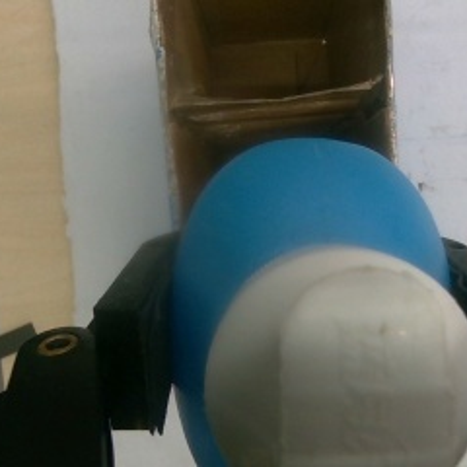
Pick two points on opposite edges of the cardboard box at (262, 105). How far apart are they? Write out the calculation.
Real size ≈ 10.5 cm
Opposite edges: (165, 109), (392, 101)
Apparent size = √((392 − 165)² + (109 − 101)²) = 227 px
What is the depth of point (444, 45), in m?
0.353
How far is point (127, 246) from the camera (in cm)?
37.0
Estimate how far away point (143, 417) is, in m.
0.076
